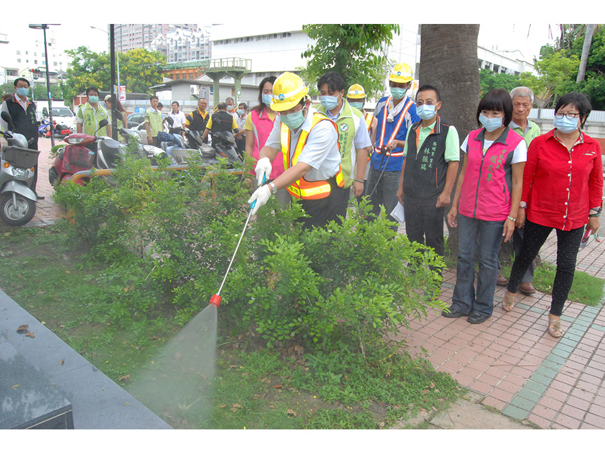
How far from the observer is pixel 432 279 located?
123 inches

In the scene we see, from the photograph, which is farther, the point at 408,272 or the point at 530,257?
the point at 530,257

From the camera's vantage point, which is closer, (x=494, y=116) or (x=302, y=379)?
(x=302, y=379)

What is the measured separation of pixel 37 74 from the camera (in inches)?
908

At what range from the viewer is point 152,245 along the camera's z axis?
3.85 metres

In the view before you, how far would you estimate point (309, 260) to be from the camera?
327 cm

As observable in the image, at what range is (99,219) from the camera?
15.9 ft

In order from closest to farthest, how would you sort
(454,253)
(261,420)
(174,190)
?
1. (261,420)
2. (174,190)
3. (454,253)

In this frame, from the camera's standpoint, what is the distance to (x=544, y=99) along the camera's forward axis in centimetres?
2958

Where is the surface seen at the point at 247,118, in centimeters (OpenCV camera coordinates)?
(-61, -121, 515)

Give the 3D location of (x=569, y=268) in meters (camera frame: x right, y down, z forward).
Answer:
(2.33, 0.36, 4.01)

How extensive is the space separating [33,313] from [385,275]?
2.97m

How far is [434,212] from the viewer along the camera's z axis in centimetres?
453

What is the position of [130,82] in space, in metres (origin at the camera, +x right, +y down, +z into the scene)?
(-22.04, -18.42, 58.88)

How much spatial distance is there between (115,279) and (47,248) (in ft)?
6.63

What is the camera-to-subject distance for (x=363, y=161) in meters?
4.65

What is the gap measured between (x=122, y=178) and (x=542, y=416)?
443 cm

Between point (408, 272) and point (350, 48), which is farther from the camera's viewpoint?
point (350, 48)

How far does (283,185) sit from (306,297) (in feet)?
2.88

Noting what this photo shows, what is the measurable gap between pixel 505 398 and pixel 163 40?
72899mm

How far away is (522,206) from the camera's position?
13.8 ft

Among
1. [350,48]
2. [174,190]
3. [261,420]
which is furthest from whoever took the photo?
[350,48]

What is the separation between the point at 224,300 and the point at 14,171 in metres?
4.80
